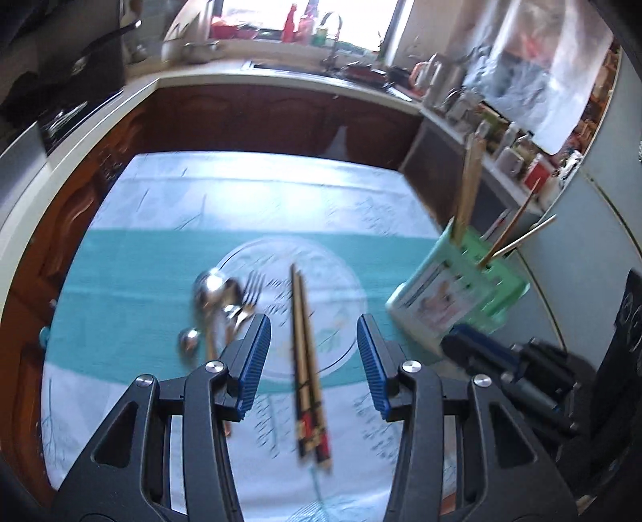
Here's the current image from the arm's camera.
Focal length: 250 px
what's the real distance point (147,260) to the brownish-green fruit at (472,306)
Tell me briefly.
I can't tell, because I don't see any brownish-green fruit.

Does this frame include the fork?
Yes

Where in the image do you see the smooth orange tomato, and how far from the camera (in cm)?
I can't spot any smooth orange tomato.

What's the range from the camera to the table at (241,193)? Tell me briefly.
Close to 40.1 centimeters.

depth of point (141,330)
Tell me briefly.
I'd estimate 22.0 centimeters.

